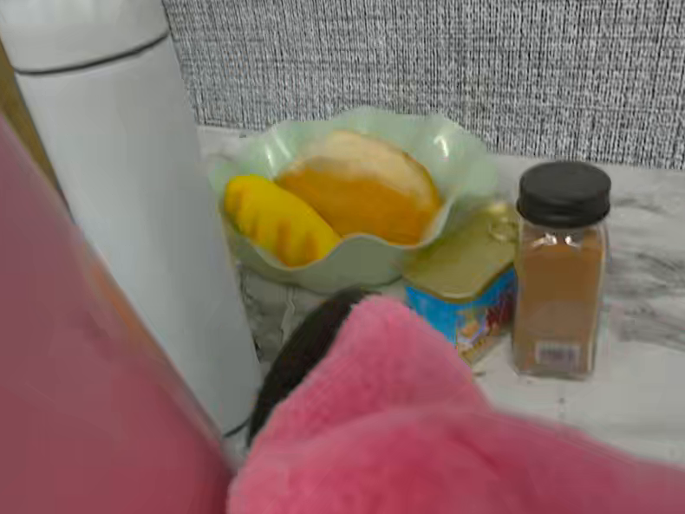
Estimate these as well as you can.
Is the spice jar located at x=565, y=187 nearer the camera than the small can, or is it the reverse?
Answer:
The spice jar.
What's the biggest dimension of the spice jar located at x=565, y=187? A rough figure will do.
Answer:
4 in.
